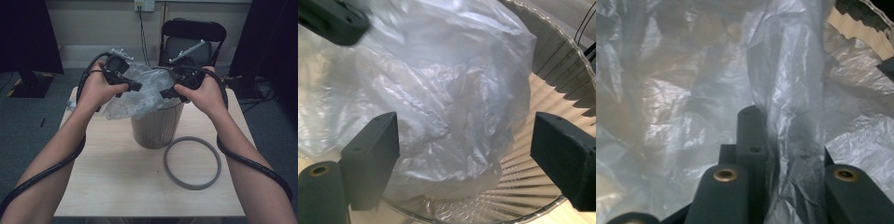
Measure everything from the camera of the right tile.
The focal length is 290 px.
i need the depth for point <849, 196>
A: 3.3 centimetres B: 6.3 centimetres
B: 6.3 centimetres
What distance is point <713, 191> from the camera at?
A: 1.6 centimetres B: 0.8 centimetres C: 6.4 centimetres D: 3.2 centimetres
C: 6.4 centimetres
What is the depth value of point <856, 188>?
A: 6.6 centimetres B: 4.1 centimetres
A: 6.6 centimetres
How far is point <713, 191> away from point <856, 188>?
A: 1.6 centimetres B: 3.3 centimetres
B: 3.3 centimetres
